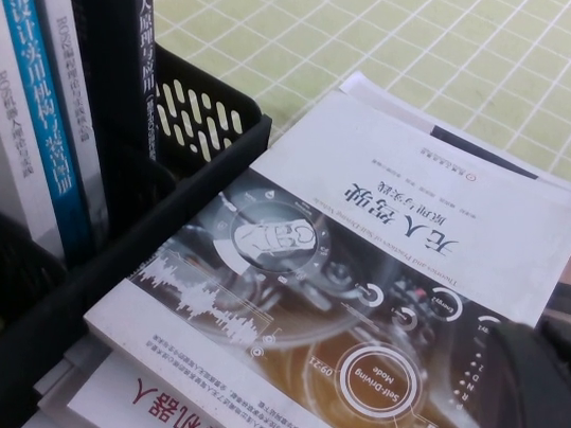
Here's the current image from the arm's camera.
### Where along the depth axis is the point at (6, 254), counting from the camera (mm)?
around 360 mm

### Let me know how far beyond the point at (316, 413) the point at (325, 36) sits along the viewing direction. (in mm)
around 350 mm

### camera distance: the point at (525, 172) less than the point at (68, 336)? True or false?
false

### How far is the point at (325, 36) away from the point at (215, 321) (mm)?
around 408 mm

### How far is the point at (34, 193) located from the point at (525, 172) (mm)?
around 336 mm

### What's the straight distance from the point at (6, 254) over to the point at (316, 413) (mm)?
around 191 mm

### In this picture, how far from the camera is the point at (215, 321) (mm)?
around 330 mm

